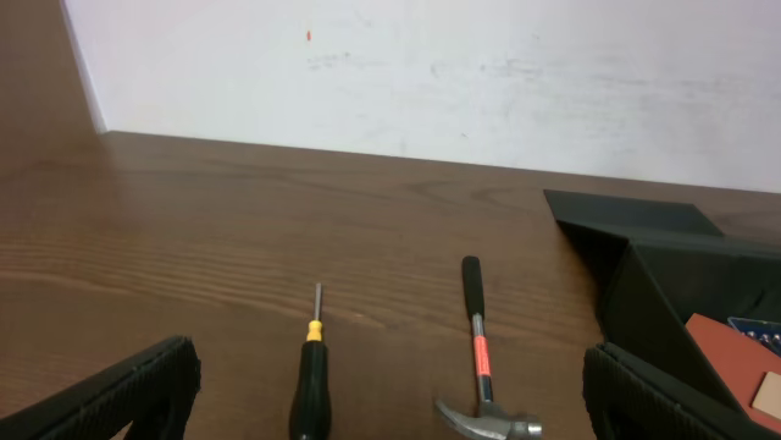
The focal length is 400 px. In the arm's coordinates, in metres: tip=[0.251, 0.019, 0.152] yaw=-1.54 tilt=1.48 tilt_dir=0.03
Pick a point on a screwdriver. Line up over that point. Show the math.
Screwdriver: at (310, 413)
Spot straight below the gripper: below the image
Offset right in the image ≈ -0.042 m
Offset up in the image ≈ 0.079 m
Image right, in the arm's axes = (cos(yaw), sin(yaw)) = (cos(-1.54), sin(-1.54)) = (0.031, -1.000)
Image up, in the arm's axes = (-sin(yaw), cos(yaw)) = (1.000, 0.031)
Move = offset right * image right + offset up * image up = -0.042 * (0.031, -1.000) + 0.079 * (1.000, 0.031) = (0.078, 0.044) m
Target = tip + move = (0.251, 0.019) + (0.078, 0.044) = (0.329, 0.063) m
Distance to move = sqrt(0.078^2 + 0.044^2) = 0.090 m
Lined up before the move (within 0.02 m)? 0.090 >= 0.02, so no
